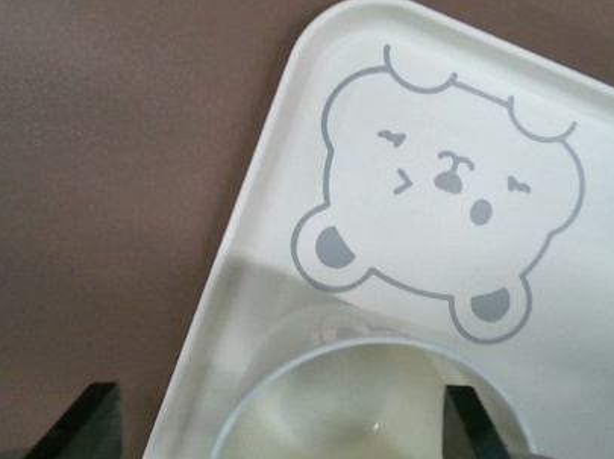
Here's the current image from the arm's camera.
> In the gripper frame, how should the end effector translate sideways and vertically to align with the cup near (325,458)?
1.2cm right / 2.8cm down
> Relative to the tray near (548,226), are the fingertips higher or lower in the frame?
lower
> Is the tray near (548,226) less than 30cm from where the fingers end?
yes
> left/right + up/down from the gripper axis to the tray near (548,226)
9.6cm right / 4.7cm up
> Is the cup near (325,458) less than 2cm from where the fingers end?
no
